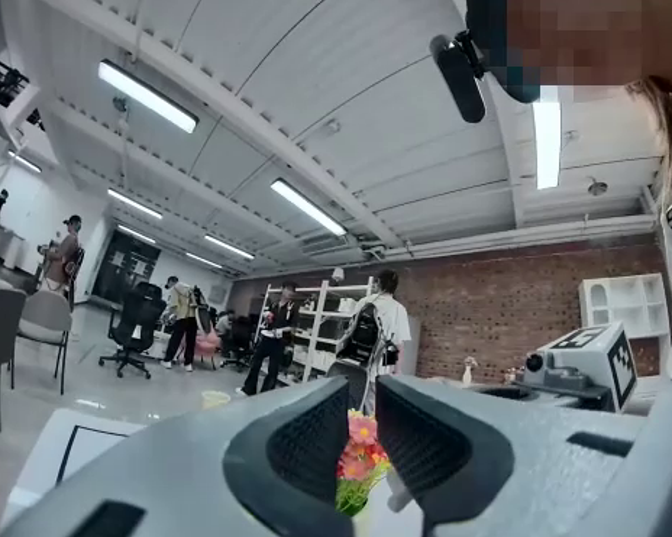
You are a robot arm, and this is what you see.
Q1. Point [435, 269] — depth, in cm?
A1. It's roughly 323.5 centimeters from the lens.

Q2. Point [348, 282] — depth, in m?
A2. Around 4.435 meters.

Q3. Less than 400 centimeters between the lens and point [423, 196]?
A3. yes

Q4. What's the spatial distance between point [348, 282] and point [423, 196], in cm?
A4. roughly 237.2 centimeters

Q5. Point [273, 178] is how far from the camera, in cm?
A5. Maybe 296.8 centimeters.

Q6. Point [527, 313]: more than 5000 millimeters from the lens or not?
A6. no

